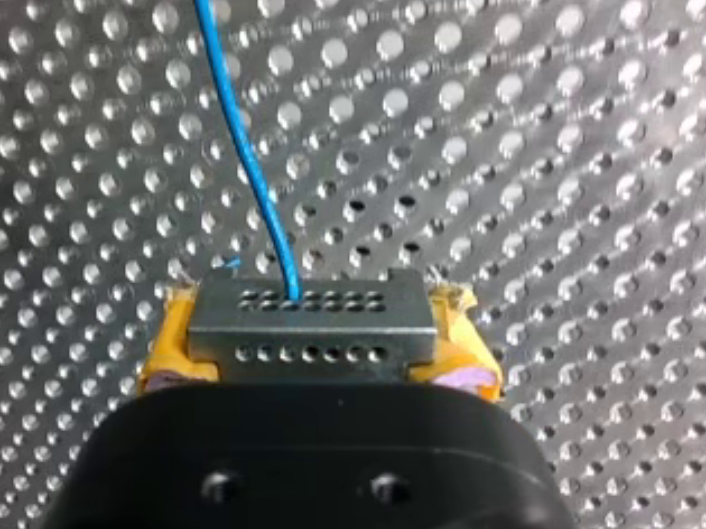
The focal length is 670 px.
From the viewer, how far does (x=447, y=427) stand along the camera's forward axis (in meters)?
0.082

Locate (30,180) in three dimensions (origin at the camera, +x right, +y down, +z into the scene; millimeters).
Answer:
(-135, -35, 278)

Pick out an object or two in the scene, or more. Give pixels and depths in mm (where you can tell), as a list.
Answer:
- grey connector (308, 317): 119 mm
- blue cable (252, 164)

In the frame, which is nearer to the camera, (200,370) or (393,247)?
(200,370)

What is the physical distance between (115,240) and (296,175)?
0.086 meters

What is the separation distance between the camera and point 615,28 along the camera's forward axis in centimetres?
23.2

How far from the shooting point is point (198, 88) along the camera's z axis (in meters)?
0.254

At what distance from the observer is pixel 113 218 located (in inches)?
11.03

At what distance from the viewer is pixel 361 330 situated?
4.57 inches

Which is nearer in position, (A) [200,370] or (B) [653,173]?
(A) [200,370]

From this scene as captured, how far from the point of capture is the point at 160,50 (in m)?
0.251

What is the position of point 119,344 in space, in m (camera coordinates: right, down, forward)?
(-0.108, 0.037, 0.307)

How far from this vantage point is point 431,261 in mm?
271

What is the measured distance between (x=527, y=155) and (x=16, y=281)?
0.747 feet

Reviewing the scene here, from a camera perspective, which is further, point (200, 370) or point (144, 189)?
point (144, 189)

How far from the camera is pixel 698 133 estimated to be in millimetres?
242

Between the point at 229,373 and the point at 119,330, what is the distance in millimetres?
201

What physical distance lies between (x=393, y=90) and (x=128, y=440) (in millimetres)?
193
